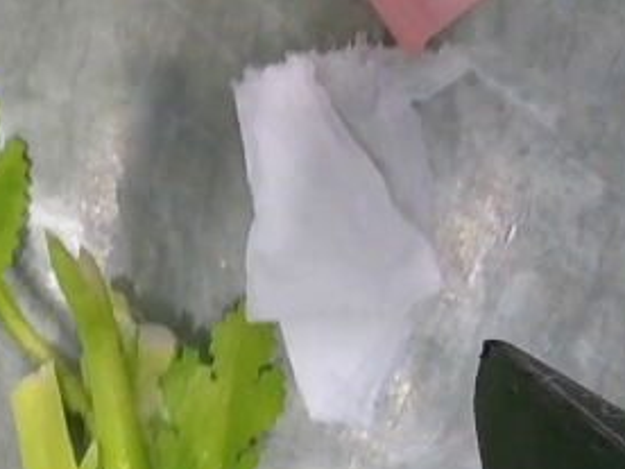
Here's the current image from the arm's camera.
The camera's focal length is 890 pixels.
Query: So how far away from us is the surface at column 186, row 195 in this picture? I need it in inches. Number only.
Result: 8.9
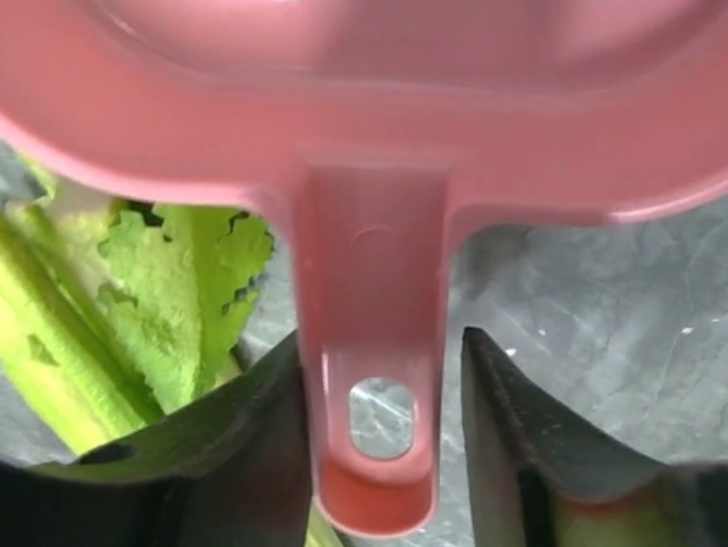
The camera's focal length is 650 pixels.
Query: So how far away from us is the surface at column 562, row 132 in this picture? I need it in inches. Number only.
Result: 4.2
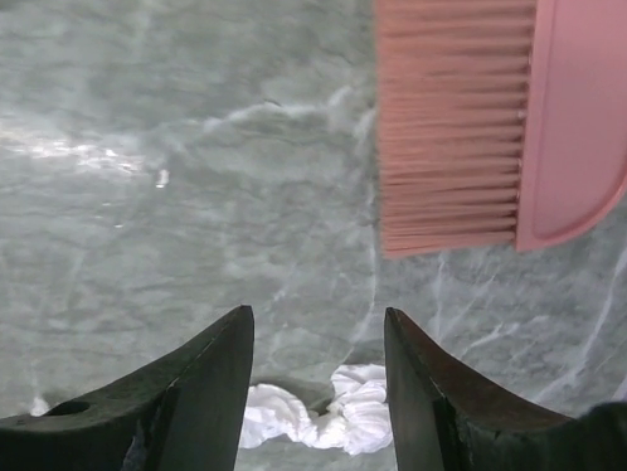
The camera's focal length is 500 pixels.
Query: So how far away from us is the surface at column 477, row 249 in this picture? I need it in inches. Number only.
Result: 9.2
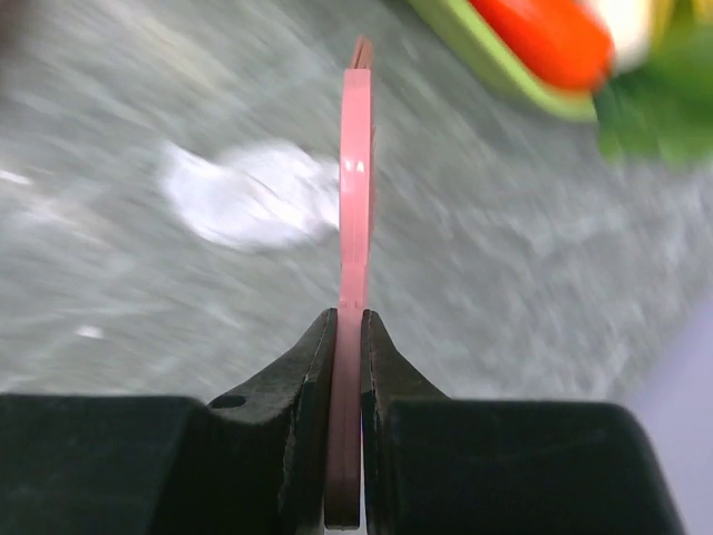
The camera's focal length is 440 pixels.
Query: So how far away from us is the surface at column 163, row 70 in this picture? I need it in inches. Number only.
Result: 10.9
